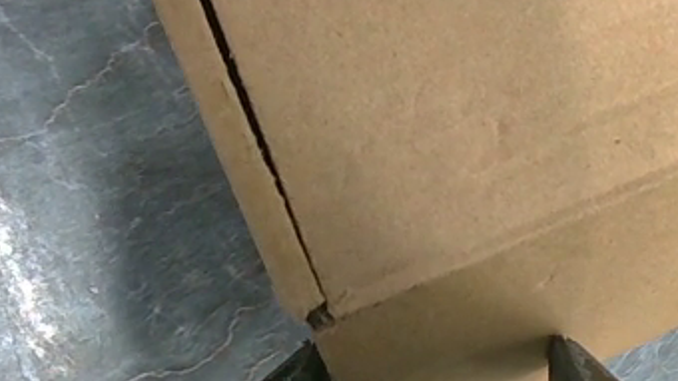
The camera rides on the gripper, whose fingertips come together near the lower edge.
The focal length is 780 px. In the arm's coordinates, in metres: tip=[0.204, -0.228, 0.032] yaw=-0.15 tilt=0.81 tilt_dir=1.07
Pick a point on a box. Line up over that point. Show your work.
Box: pixel (573, 60)
Spot straight below the gripper: (438, 365)
Error right in the image ≈ 0.012 m
Error up in the image ≈ 0.053 m
Image right, in the arm's axes = (cos(yaw), sin(yaw)) = (cos(-0.15), sin(-0.15)) = (0.989, -0.149)
Image up, in the arm's axes = (-sin(yaw), cos(yaw)) = (0.149, 0.989)
Move = error right × image right + error up × image up = 0.012 × (0.989, -0.149) + 0.053 × (0.149, 0.989) = (0.020, 0.051) m
Target = tip + move = (0.204, -0.228) + (0.020, 0.051) = (0.224, -0.177) m
Distance to move = √(0.020² + 0.051²) = 0.055 m
Lined up before moving (within 0.02 m)? 0.055 ≥ 0.02, so no
